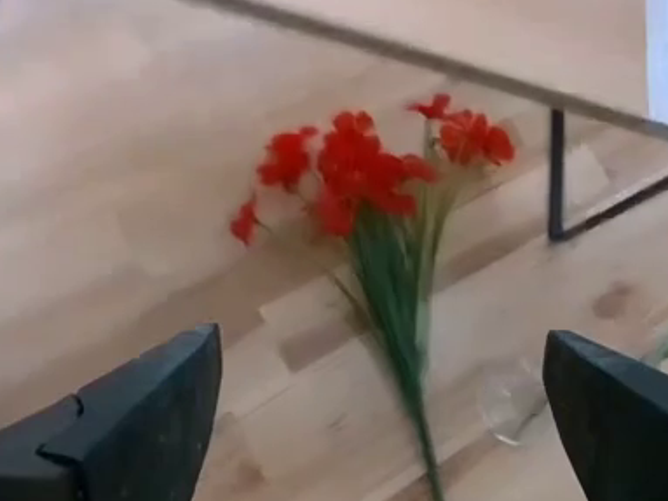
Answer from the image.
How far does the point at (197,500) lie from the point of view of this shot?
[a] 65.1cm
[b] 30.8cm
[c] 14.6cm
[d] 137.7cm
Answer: b
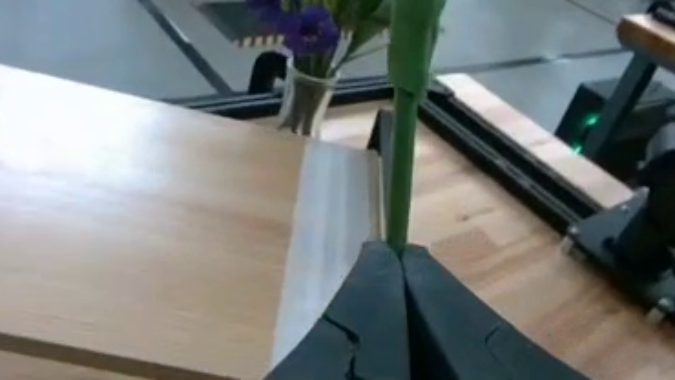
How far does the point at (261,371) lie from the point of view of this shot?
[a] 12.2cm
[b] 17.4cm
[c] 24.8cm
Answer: c
